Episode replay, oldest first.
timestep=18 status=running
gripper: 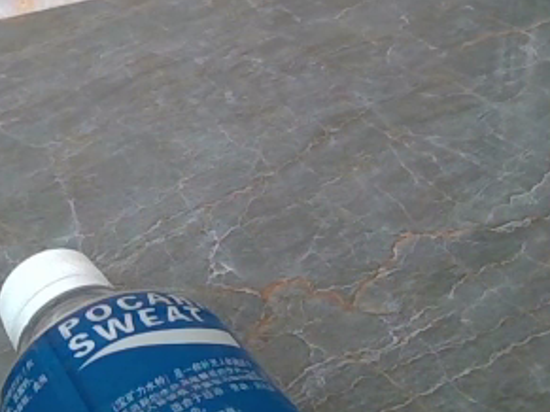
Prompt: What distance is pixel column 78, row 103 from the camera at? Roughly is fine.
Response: 34 centimeters

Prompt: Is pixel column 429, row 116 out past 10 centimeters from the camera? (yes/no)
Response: yes

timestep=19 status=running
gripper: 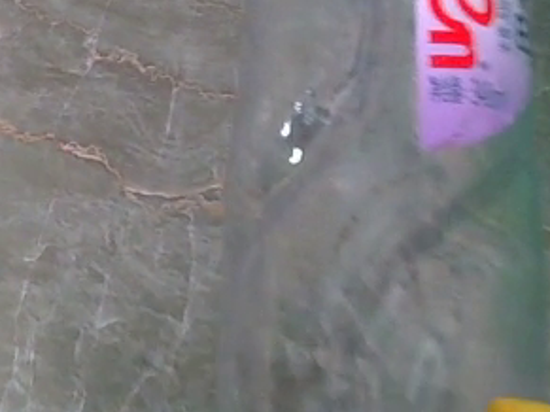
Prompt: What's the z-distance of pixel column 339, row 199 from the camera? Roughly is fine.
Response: 12 centimeters

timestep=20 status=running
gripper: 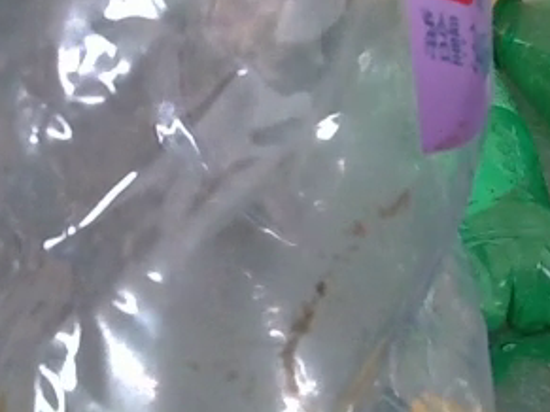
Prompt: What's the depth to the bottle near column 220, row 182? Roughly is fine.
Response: 6 centimeters

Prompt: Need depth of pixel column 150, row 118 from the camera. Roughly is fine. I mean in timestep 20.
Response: 6 centimeters

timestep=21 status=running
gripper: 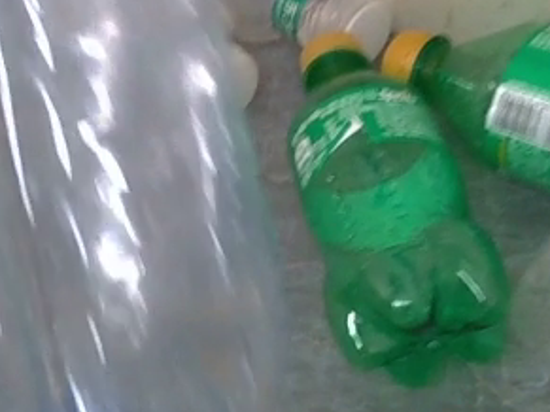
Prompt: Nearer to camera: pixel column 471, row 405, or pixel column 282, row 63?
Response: pixel column 471, row 405

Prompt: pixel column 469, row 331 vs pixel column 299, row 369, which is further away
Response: pixel column 299, row 369

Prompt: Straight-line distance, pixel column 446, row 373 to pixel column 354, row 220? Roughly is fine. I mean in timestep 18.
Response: 7 centimeters

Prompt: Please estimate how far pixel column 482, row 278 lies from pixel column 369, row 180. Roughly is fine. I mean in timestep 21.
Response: 5 centimeters

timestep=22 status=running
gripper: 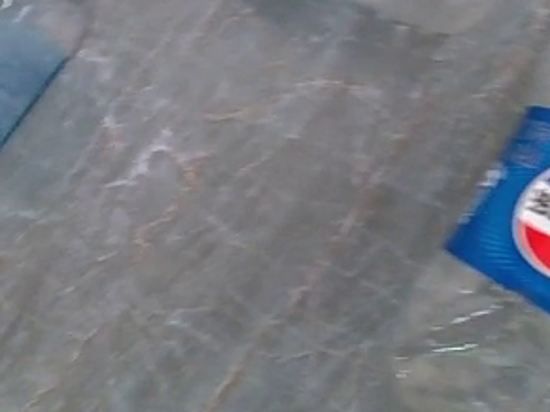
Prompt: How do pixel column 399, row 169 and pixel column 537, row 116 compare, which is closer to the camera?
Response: pixel column 537, row 116

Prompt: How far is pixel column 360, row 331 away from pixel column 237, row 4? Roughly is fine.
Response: 15 centimeters

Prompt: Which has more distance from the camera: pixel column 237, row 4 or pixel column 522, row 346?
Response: pixel column 237, row 4

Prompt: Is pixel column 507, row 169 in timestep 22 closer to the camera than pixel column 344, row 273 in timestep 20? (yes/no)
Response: no

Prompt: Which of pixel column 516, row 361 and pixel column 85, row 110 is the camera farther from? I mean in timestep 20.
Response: pixel column 516, row 361

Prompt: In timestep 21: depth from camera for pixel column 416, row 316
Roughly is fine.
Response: 24 centimeters

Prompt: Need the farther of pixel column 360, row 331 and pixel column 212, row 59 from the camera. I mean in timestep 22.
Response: pixel column 212, row 59

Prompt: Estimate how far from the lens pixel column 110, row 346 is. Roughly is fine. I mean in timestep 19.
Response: 17 centimeters

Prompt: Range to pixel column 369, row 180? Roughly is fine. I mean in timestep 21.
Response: 27 centimeters

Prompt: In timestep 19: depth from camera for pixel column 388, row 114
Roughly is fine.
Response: 12 centimeters

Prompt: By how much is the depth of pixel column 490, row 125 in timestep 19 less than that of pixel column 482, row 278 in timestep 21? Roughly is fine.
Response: 12 centimeters

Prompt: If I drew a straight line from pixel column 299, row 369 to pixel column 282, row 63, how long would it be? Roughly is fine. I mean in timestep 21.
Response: 18 centimeters

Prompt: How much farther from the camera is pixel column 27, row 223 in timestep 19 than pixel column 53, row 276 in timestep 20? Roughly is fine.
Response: 12 centimeters

